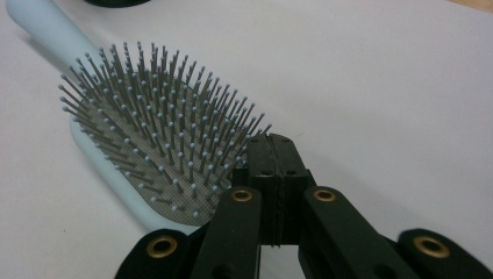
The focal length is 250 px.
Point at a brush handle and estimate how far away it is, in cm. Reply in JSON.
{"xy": [38, 15], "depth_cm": 16.9}
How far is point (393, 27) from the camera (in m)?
0.215
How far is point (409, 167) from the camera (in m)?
0.144
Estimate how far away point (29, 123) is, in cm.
15.1
